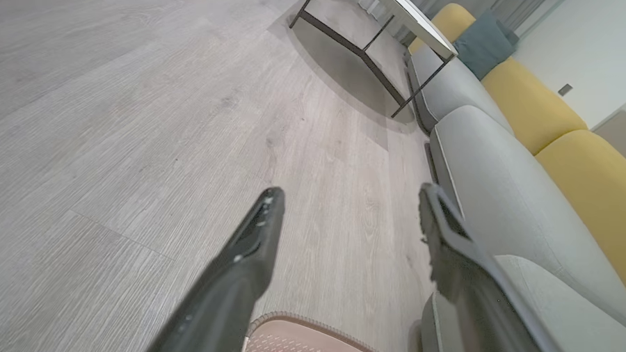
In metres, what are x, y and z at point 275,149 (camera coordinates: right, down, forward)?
(-0.109, -0.082, 1.023)

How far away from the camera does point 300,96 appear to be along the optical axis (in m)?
1.338

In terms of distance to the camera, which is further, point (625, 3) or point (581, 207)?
point (625, 3)

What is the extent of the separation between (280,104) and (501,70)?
2.452 metres

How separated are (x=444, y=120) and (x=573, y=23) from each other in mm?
2595

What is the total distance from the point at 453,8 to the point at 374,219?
266.6cm

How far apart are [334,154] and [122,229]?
0.721m

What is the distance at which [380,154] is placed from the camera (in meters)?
1.445

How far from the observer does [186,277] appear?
2.085ft

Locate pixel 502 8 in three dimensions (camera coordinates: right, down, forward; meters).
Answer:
(2.260, -2.022, 3.649)

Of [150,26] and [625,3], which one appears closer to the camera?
[150,26]

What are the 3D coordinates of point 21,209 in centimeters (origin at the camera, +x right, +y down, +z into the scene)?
(-43.8, 4.9, 56.2)

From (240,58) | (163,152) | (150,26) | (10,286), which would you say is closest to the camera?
(10,286)

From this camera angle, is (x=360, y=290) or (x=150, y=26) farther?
(x=150, y=26)

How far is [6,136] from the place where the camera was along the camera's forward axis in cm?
61.8

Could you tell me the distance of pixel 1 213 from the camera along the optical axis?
545 mm

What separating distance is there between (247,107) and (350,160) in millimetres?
411

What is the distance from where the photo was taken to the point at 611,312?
0.889 meters

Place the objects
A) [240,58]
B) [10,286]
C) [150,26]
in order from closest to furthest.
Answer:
[10,286], [150,26], [240,58]

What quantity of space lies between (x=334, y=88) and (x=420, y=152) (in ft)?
1.891

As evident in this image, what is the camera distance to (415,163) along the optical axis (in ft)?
5.314

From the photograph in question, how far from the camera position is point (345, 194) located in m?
1.085

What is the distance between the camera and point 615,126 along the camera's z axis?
2.002m
